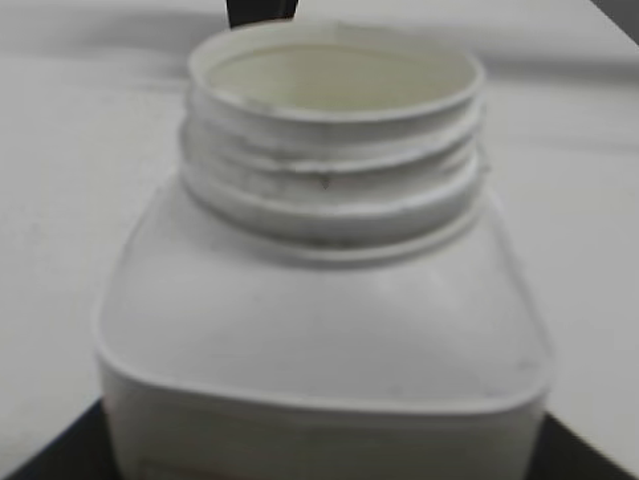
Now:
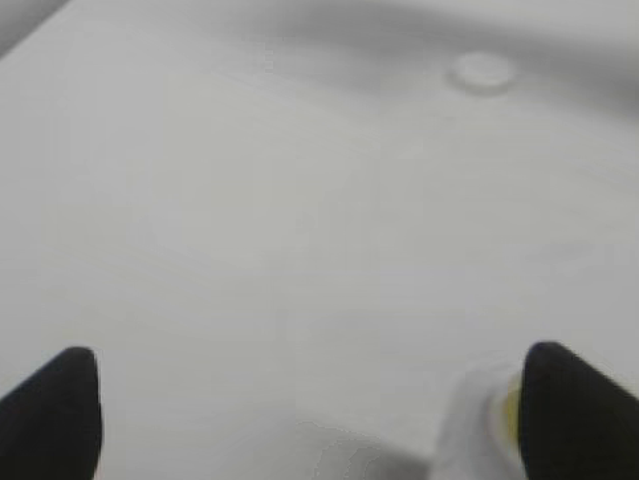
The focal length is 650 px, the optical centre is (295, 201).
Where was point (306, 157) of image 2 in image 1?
[62, 132]
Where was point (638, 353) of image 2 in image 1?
[485, 257]
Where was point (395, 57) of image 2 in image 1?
[171, 47]
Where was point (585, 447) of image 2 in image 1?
on the gripper
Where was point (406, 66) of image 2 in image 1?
[184, 53]
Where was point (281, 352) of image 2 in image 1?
[15, 334]
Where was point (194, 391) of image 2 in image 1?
out of view
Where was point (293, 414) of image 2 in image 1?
[30, 407]
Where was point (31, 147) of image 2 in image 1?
out of view
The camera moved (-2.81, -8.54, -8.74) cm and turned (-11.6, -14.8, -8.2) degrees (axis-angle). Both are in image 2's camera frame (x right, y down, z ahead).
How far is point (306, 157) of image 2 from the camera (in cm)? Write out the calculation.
In image 1: (62, 132)
Lens distortion: small
Without the rotation = (62, 132) rotated by (11.6, 14.8, 8.2) degrees = (254, -19)
Shift in y = -19 - 157 = -176 px
Pixels from centre = -19 - 201 = -220 px
Depth = (focal length × move down - pixels from centre × move ahead) / shift = (650 × (-8.54) - (-220) × (-8.74)) / (-176) = (-5551 - 1922.8) / (-176) = -7473.8 / (-176) = 42.5 cm
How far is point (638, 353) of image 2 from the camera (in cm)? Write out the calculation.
In image 1: (485, 257)
Lens distortion: small
Without the rotation = (485, 257) rotated by (11.6, 14.8, 8.2) degrees = (685, 166)
Shift in y = 166 - 353 = -187 px
Pixels from centre = 166 - 201 = -35 px
Depth = (focal length × move down - pixels from centre × move ahead) / shift = (650 × (-8.54) - (-35) × (-8.74)) / (-187) = (-5551 - 305.9) / (-187) = -5856.9 / (-187) = 31.3 cm
